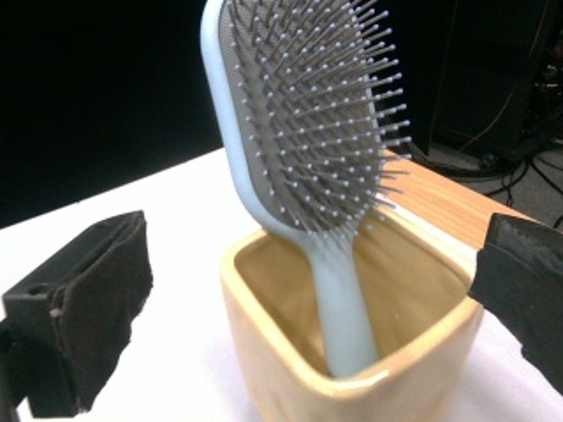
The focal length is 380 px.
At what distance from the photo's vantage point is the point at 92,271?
0.07m

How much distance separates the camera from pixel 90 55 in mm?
563

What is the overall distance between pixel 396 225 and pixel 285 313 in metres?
0.08

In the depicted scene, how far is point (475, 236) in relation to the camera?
1.132ft

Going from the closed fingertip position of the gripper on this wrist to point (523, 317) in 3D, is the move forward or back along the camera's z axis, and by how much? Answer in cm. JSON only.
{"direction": "back", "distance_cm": 3.5}

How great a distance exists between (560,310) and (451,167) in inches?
59.86

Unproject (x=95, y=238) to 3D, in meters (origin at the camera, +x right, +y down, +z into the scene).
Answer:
(-0.037, 0.005, 0.076)

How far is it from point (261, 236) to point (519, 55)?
1.33 m

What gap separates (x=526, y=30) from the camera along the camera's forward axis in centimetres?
112.5

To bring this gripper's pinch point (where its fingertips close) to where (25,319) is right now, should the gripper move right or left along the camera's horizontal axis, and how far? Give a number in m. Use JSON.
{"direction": "left", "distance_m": 0.046}

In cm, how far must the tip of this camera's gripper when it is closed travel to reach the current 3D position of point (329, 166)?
5.0

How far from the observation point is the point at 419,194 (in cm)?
40.2

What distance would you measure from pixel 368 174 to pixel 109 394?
0.664 ft

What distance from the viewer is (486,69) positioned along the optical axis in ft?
4.08

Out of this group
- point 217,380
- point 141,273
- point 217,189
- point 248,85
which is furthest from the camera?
point 217,189

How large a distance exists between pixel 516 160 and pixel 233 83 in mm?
1529

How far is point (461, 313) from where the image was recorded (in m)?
0.13

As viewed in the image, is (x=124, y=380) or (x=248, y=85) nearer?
(x=248, y=85)

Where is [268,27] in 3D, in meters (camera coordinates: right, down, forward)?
(-0.005, -0.068, 0.142)

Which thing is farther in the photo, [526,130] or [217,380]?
[526,130]

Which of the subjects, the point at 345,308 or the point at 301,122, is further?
the point at 345,308

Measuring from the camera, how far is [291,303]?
0.21 meters

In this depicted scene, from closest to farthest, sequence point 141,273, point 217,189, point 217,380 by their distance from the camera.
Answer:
point 141,273
point 217,380
point 217,189

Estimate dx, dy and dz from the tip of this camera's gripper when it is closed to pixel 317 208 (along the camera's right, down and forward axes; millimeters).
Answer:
(8, -7, 43)

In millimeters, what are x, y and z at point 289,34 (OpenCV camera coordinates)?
(3, -67, 144)

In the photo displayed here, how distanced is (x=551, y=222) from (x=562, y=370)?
139.0cm

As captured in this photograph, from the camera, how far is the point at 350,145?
0.16 m
